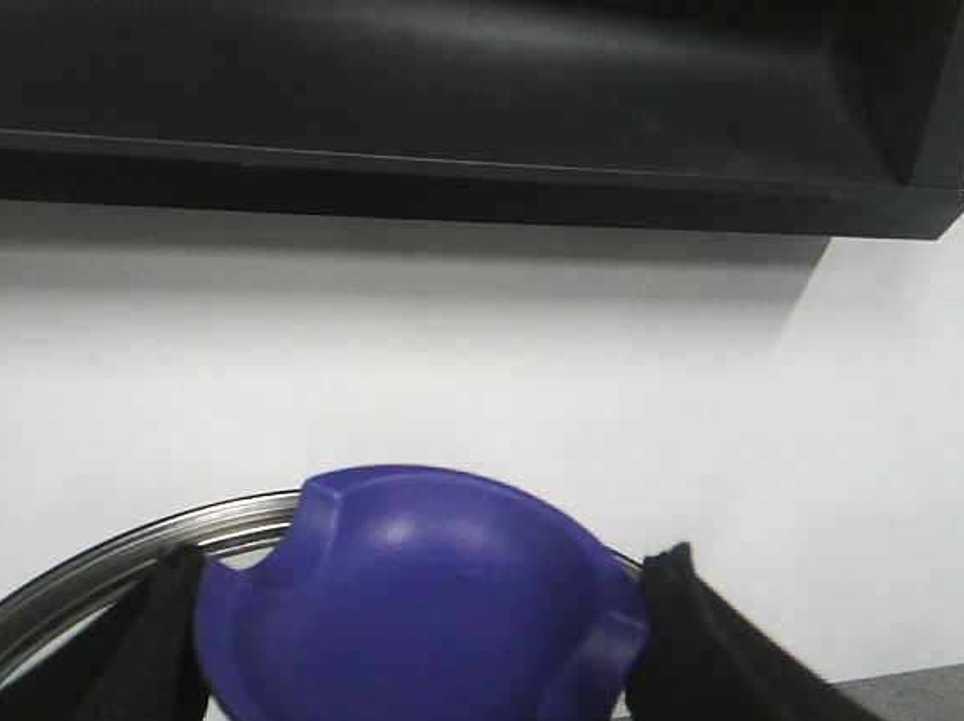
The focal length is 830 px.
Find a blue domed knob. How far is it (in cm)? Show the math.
Location: (431, 650)
Edges: (247, 570), (608, 711)
Apparent size = √((608 - 247)² + (711 - 570)²) = 388 px
Actual size ≈ 5.0 cm
Depth = focal length × actual size / apparent size = 830 × 5.0 / 388 = 10.7 cm
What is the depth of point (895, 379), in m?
0.48
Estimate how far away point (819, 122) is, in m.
0.38
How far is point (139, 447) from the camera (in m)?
0.37
